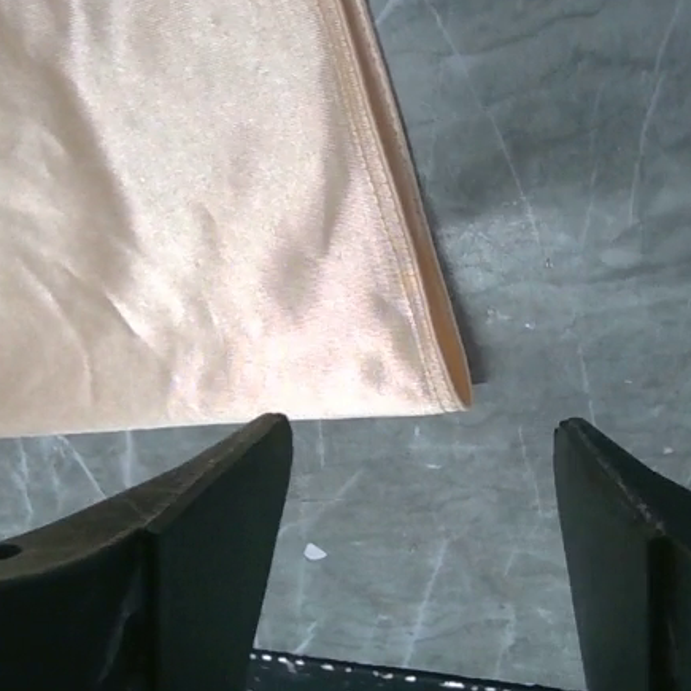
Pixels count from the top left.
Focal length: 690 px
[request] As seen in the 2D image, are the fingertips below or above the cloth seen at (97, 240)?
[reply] Below
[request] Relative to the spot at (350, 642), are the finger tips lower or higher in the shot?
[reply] Higher
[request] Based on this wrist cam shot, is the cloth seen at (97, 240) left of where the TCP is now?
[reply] Yes
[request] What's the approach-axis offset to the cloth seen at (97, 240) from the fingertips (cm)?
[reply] 7.7 cm
